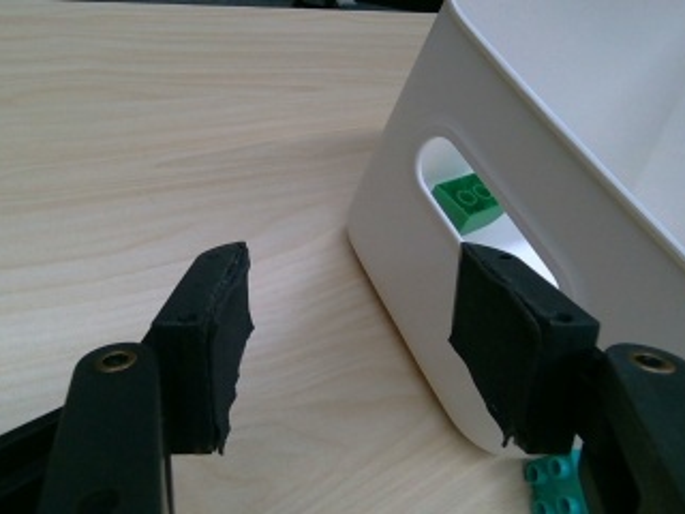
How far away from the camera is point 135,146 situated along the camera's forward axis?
0.915 ft

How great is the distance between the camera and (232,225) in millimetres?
268

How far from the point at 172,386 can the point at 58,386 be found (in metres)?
0.15

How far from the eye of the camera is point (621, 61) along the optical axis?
309mm

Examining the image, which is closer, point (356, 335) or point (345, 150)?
point (356, 335)

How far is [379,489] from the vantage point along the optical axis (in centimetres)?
21.2

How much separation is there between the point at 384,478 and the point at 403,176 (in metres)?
0.14

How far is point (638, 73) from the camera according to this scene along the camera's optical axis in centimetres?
32.3

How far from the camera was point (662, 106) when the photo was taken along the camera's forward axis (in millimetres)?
337

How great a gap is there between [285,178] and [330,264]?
0.227ft

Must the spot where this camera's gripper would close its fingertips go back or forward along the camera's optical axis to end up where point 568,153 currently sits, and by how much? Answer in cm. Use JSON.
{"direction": "forward", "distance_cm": 2.8}

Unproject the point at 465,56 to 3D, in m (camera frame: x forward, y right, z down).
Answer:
(0.168, 0.044, -0.071)

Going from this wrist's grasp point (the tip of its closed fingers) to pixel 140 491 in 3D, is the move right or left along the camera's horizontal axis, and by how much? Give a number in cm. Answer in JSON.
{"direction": "left", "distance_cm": 2.5}

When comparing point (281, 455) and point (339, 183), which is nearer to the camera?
point (281, 455)

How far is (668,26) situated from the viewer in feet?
0.98

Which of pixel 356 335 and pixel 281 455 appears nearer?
pixel 281 455

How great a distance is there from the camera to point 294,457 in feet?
0.68

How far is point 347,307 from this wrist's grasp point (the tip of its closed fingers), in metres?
0.15

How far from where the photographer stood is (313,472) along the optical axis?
0.21m

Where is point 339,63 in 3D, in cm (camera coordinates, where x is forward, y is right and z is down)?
(39.8, -0.3, -16.6)

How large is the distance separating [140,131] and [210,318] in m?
0.25

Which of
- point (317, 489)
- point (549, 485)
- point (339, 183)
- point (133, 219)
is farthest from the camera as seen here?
point (339, 183)

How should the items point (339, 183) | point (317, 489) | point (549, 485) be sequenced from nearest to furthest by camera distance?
point (317, 489)
point (549, 485)
point (339, 183)

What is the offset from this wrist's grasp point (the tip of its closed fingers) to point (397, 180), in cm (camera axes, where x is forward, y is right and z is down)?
(10.6, 2.3, -4.3)

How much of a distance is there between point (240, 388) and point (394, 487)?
0.08m

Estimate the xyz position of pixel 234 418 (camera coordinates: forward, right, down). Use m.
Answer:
(0.208, -0.049, 0.073)

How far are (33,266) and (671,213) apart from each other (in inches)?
16.25
